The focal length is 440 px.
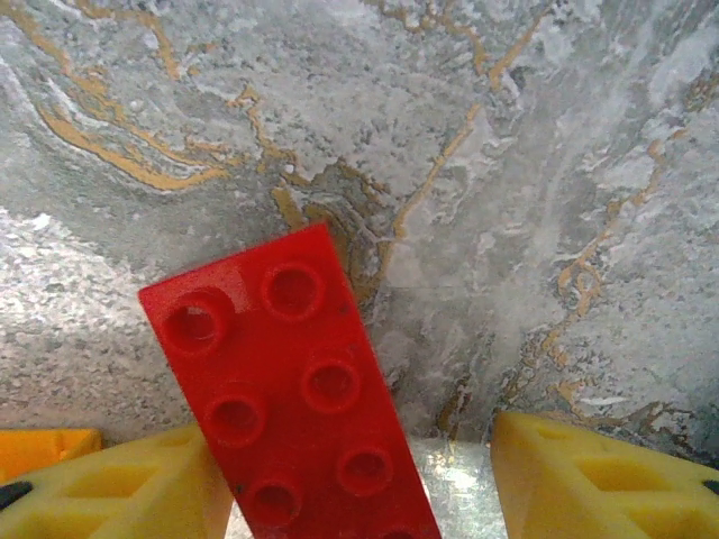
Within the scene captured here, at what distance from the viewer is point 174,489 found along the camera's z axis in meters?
0.07

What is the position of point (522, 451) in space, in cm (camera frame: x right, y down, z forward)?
(2.8, 3.2, 7.7)

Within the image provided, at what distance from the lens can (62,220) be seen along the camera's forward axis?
83 mm

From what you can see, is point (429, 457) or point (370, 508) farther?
point (429, 457)

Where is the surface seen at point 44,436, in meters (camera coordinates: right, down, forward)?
(-0.064, 0.033, 0.087)

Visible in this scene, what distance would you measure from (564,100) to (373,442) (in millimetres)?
73

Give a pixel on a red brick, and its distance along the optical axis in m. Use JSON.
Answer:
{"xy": [291, 383], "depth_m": 0.072}

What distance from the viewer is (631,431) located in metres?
0.10

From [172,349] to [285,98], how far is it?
0.05 m

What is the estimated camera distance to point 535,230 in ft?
0.29

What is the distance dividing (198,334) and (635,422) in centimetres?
9.7

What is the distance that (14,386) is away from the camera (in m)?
0.09

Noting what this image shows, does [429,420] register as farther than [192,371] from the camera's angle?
Yes

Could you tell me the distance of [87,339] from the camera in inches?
3.45

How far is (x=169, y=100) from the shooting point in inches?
3.16

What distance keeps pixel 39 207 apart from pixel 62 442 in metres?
0.05

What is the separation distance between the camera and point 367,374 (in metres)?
0.07
